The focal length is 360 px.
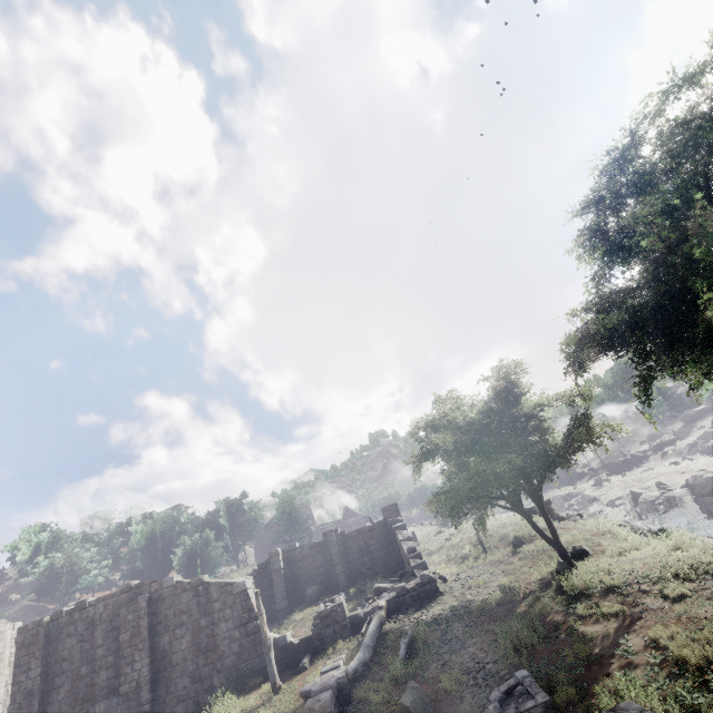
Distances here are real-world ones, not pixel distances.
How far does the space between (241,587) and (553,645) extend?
47.4ft

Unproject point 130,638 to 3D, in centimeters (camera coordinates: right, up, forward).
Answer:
(-1084, -1357, 1712)

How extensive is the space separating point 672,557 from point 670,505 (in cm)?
3925

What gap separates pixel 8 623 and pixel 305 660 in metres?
21.5

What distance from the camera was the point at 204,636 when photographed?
56.9 ft

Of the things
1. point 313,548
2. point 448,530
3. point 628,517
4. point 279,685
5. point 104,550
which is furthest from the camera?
point 104,550

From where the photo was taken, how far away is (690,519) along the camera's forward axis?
37.2 m

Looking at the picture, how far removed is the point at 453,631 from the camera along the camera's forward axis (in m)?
13.6

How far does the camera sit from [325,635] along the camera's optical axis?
16.8 metres

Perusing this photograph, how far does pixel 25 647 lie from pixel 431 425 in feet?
73.6

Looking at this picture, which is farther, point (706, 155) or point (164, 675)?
point (164, 675)

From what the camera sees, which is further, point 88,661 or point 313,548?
point 313,548

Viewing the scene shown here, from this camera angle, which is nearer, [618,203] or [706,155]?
[706,155]

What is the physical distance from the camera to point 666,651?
26.7ft

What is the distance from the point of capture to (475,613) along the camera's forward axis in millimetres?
14406

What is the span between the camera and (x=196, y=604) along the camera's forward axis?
18.0 metres

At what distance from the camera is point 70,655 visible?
17.2m

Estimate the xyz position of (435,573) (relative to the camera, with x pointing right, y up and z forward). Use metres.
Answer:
(4.19, -11.55, 19.00)

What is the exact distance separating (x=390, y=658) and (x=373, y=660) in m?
1.03

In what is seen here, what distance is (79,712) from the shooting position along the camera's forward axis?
53.0ft

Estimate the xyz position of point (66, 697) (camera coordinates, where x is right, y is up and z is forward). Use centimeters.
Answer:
(-1343, -1580, 1650)

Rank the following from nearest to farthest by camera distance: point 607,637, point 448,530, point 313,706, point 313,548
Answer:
point 607,637
point 313,706
point 313,548
point 448,530

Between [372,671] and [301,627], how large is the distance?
32.7 feet
